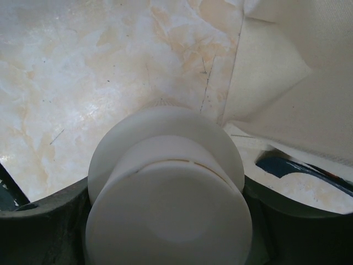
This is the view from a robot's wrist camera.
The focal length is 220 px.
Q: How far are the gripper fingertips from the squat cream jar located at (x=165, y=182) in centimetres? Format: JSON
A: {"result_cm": 8}
